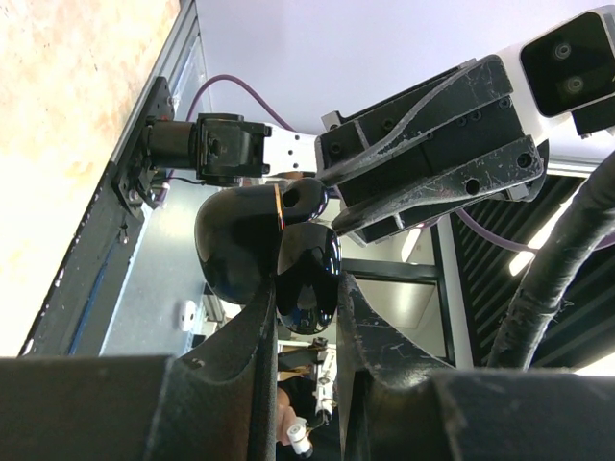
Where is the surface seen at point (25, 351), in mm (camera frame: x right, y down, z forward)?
(-228, 98, 334)

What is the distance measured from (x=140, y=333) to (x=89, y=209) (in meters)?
0.226

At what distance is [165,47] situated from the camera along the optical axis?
586 millimetres

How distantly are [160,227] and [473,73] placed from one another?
51.9 cm

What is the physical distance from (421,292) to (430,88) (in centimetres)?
441.4

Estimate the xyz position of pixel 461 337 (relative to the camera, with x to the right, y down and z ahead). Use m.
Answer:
(1.522, 1.056, 4.072)

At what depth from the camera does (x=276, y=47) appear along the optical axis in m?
0.759

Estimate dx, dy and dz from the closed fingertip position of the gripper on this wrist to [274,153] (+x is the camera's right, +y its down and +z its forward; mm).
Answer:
(-42, -116, 369)

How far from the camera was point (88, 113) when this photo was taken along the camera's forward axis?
0.401 meters

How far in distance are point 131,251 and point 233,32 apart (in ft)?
1.479

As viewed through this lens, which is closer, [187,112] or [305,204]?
[305,204]

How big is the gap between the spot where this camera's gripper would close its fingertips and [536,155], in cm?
14.0

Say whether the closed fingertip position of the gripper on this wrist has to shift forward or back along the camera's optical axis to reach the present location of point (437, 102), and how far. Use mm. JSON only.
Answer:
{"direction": "forward", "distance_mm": 58}

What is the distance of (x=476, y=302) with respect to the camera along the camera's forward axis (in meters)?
4.037

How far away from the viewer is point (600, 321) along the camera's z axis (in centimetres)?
254.2

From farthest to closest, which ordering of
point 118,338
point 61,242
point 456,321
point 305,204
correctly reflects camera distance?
point 456,321, point 118,338, point 61,242, point 305,204

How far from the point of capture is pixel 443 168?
21.9 centimetres

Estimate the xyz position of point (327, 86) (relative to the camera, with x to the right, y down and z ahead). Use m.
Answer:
(0.039, -0.284, 0.819)

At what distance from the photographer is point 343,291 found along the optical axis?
0.128 meters

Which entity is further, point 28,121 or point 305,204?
point 28,121

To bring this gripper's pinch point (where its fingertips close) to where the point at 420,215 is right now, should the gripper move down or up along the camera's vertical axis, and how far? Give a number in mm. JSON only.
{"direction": "up", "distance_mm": 28}

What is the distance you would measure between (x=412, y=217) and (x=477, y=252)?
4.314 m

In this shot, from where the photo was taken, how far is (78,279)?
1.322 ft

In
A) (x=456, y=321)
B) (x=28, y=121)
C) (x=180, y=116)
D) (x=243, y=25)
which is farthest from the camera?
(x=456, y=321)

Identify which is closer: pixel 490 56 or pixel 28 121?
pixel 490 56

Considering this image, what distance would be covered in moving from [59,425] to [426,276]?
4.552 m

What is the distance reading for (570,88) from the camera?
21.2 cm
